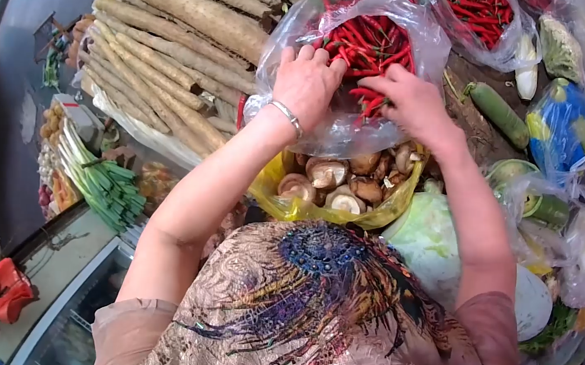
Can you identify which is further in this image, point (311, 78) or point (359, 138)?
point (359, 138)

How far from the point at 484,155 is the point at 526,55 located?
0.26m

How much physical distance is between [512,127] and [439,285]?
1.150 ft

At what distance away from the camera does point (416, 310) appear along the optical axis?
0.20m

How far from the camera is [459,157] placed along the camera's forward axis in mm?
263

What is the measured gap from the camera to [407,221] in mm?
393

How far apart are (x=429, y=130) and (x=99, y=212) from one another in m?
1.38

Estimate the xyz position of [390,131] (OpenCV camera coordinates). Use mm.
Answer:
(140, -72, 339)

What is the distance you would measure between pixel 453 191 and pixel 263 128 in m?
0.26

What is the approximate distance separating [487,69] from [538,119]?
159mm

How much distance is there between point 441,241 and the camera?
350 mm

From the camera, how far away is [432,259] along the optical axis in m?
0.36

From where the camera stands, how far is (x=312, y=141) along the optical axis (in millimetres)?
349

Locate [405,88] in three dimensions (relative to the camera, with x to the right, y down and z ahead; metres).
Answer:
(0.144, -0.119, 0.287)

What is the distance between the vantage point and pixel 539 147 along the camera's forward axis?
1.133 ft

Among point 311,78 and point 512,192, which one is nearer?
point 311,78

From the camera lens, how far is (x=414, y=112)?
0.28 meters

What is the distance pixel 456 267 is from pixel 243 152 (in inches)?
15.10

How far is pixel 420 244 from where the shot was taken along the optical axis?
0.37 m

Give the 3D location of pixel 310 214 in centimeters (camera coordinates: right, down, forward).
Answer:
(3.0, 5.3, 41.4)
